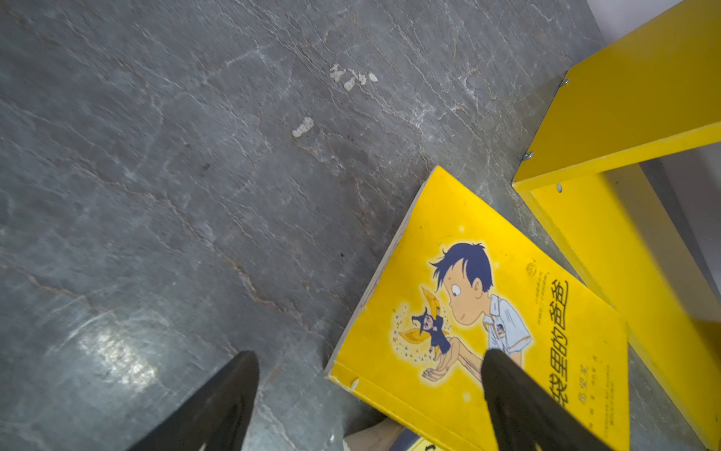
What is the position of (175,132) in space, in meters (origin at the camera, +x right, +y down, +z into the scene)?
(-0.100, -0.044, 0.134)

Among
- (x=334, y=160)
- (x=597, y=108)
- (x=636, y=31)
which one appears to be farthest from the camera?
(x=636, y=31)

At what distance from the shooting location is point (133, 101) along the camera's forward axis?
5.03 inches

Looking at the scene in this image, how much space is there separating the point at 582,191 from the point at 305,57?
0.990ft

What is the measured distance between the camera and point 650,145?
0.159 metres

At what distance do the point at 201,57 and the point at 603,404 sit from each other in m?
0.340

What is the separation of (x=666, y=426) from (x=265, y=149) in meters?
0.539

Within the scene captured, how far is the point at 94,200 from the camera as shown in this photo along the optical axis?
0.117m

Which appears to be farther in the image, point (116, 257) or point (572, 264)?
point (572, 264)

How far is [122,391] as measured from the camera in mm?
114

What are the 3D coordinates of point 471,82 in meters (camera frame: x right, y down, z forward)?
(0.099, -0.122, 0.237)

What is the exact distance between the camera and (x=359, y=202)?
17.5cm

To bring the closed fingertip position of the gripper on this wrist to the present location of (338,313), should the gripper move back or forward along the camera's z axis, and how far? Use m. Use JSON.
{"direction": "forward", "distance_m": 0.065}

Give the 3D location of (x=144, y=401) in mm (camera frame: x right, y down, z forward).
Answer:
(-102, 77, 116)

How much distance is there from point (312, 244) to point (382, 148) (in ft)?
0.276

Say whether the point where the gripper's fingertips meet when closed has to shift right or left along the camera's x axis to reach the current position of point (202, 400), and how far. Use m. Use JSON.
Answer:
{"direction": "left", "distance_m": 0.043}

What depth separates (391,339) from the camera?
0.153 meters

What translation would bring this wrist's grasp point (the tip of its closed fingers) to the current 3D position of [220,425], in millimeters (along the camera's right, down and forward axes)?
(-44, 8, -16)

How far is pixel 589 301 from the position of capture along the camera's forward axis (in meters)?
0.206

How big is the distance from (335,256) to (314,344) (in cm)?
5.0

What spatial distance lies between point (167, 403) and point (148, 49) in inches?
6.56

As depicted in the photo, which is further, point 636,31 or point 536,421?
point 636,31

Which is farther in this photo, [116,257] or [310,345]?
[310,345]

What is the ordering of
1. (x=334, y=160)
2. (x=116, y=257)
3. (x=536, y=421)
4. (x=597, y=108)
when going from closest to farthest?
(x=536, y=421), (x=116, y=257), (x=334, y=160), (x=597, y=108)

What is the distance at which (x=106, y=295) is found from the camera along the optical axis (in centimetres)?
11.5

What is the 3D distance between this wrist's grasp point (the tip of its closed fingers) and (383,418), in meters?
0.098

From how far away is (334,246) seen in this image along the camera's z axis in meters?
0.163
